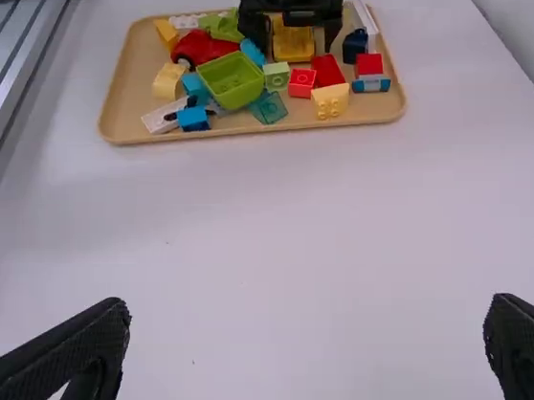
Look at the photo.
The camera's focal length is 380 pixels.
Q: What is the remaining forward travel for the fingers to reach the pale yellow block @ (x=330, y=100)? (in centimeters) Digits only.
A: 36.9
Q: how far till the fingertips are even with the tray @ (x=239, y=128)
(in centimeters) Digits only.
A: 35.3
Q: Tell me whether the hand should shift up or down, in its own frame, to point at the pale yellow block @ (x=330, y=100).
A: down
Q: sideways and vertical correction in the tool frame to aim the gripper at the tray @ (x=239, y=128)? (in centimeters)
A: 8.2 left; 6.6 down
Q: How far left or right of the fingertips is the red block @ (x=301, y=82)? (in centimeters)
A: 1.0 left
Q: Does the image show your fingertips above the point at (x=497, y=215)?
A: no
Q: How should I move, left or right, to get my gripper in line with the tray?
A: left
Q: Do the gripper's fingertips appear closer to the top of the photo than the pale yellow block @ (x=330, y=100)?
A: no
